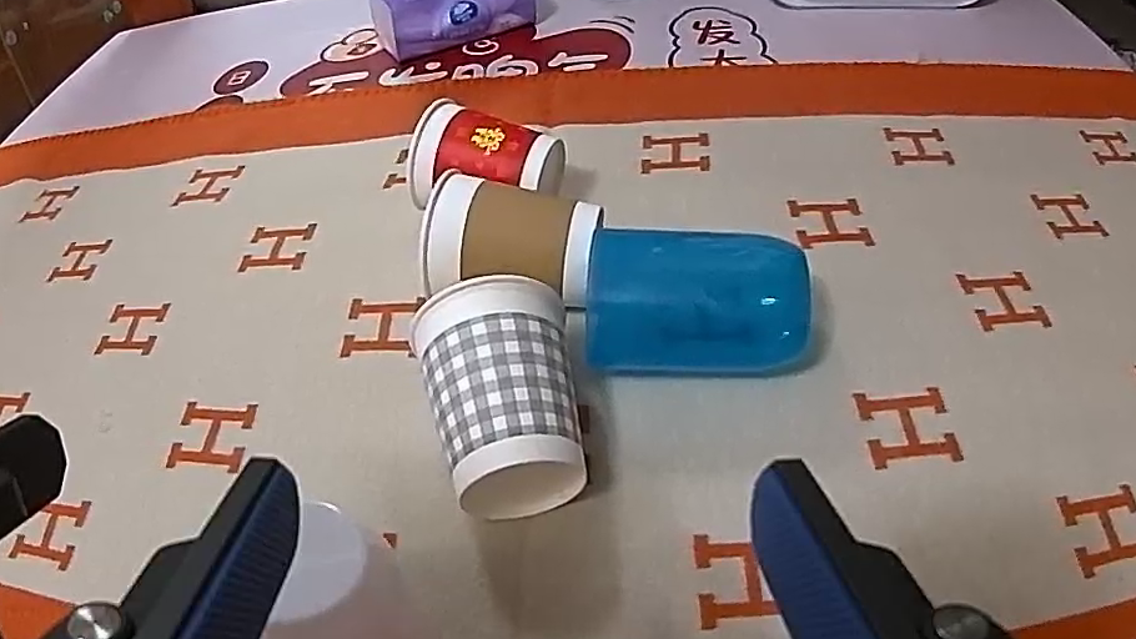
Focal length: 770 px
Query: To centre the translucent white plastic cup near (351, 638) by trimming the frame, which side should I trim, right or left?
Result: right
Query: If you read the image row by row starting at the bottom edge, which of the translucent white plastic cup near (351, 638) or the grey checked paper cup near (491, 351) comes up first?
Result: the translucent white plastic cup
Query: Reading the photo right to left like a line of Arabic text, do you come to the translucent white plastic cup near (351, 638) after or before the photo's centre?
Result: after
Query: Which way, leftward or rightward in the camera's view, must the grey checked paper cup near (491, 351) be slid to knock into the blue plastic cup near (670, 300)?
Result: rightward
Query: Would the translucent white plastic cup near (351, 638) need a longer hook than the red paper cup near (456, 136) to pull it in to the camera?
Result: no
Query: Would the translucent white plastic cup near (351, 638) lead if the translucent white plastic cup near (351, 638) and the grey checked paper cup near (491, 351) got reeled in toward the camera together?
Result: yes
